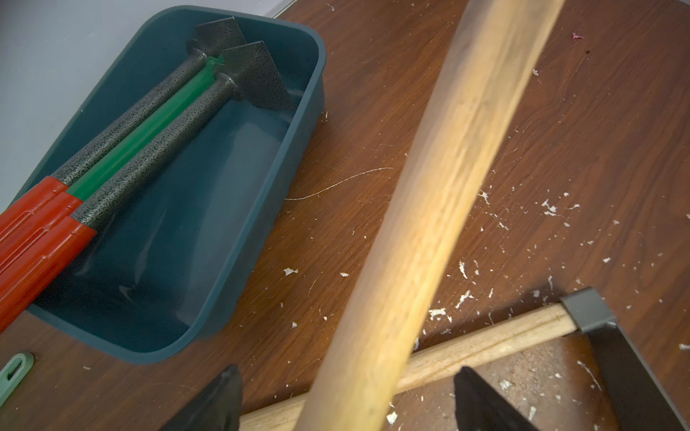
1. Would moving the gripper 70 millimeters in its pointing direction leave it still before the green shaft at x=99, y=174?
Yes.
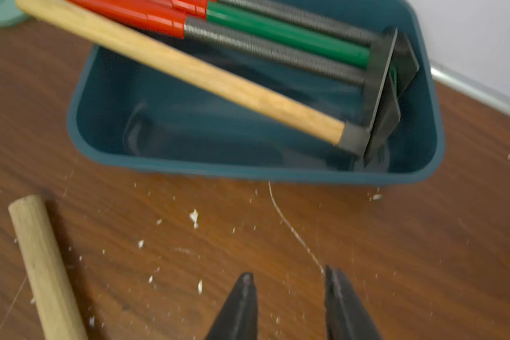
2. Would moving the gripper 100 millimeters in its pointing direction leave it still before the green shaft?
Yes.
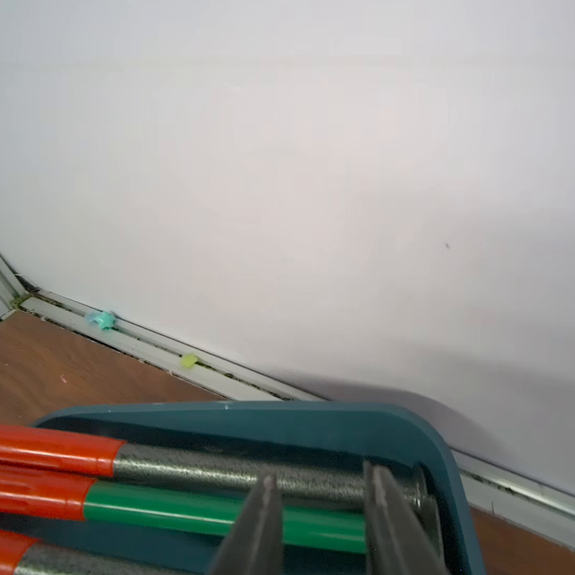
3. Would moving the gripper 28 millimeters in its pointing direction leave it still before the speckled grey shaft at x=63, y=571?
Yes.
